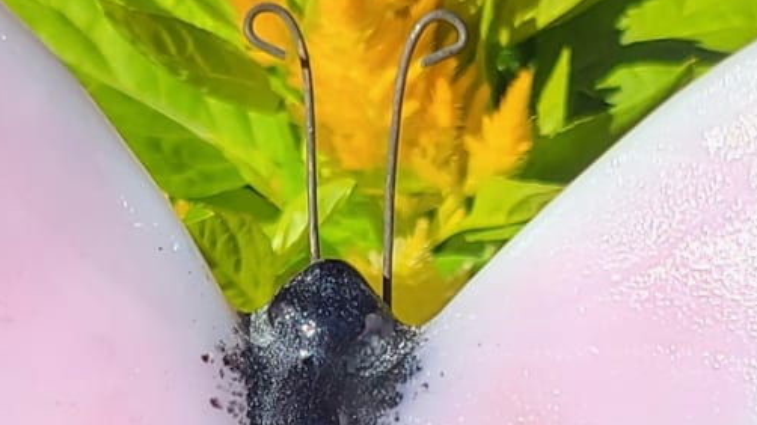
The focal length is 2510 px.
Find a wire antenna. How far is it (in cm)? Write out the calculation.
Location: (392, 124)
Endpoints: (382, 305), (436, 8)
Span in pixels = √((436 - 382)² + (305 - 8)²) = 302 px
Physical span ≈ 3.7 cm
Distance = focal length · physical span / span in pixels = 2510 · 3.7 / 302 = 30.8 cm
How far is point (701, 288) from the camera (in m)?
0.289
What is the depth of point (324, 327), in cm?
29.9
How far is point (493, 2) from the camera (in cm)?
41.6
